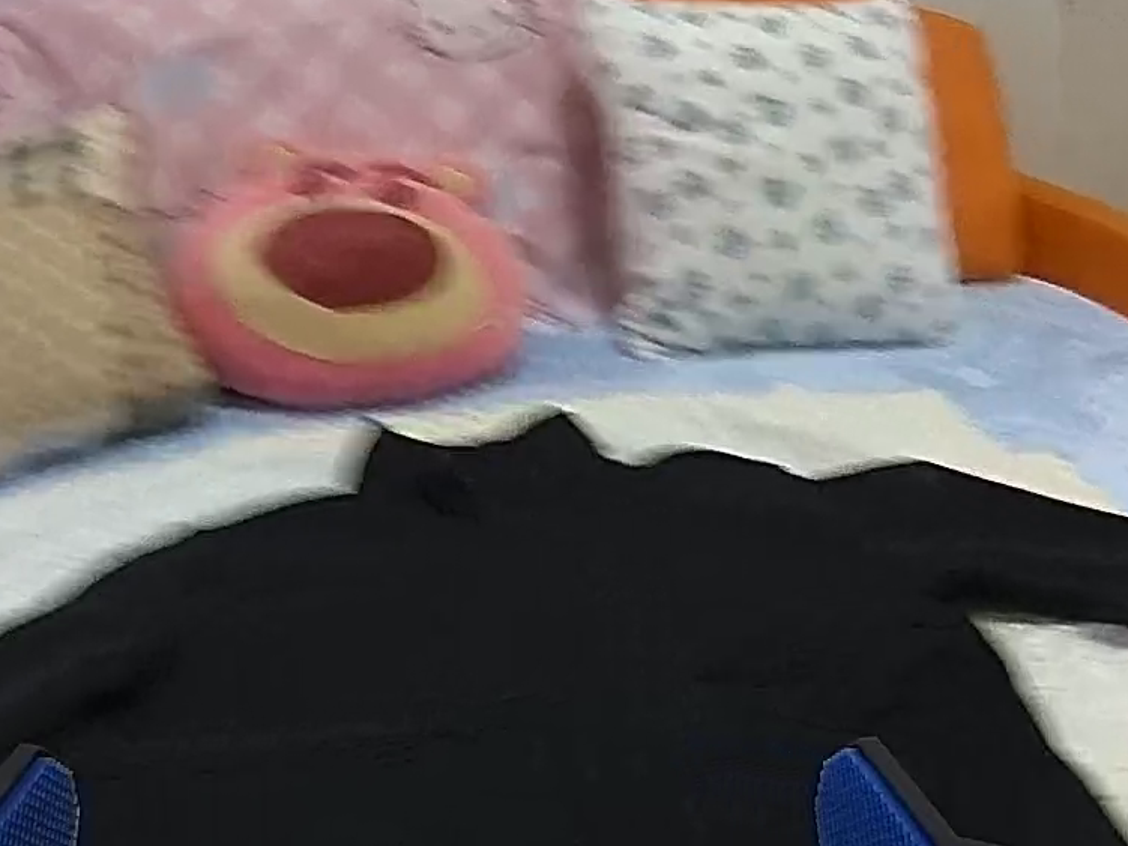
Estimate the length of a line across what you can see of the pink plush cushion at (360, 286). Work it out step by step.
True size ~ 34.3 cm
Opposite edges: (172, 265), (523, 305)
Apparent size = sqrt((523 - 172)**2 + (305 - 265)**2) = 353 px
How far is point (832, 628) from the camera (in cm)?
46.2
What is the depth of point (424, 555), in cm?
59.4
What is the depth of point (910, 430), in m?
0.743
